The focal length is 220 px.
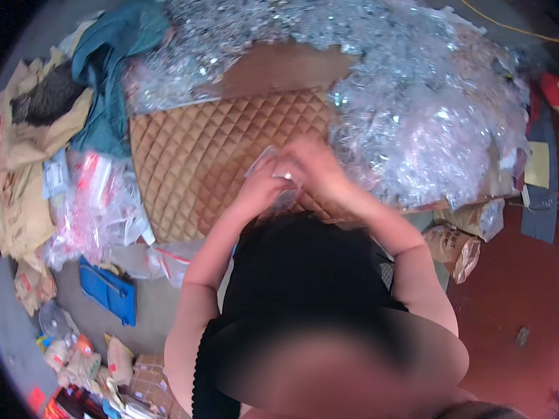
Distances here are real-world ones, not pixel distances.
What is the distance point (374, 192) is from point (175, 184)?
24.51 inches

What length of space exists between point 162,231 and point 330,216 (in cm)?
55.5

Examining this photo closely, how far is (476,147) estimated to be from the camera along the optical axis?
0.555 metres

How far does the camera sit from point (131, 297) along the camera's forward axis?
4.527 ft

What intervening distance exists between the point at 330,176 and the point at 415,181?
0.432 metres

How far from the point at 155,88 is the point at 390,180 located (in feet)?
2.598

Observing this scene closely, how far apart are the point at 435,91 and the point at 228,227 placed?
0.768 m

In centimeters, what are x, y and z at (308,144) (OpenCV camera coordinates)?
(4.6, -10.6, 33.8)

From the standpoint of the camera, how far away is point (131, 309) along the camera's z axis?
1401 millimetres

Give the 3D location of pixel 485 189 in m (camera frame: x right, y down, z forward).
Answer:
(0.961, -0.106, 0.660)

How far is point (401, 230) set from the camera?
0.356m

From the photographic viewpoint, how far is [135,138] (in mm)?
497

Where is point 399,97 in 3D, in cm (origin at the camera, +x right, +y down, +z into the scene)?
(35.8, -35.1, 51.9)

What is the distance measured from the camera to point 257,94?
23.36 inches

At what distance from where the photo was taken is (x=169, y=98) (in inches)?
21.54

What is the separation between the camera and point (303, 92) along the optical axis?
59.9 cm

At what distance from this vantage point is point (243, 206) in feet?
1.321
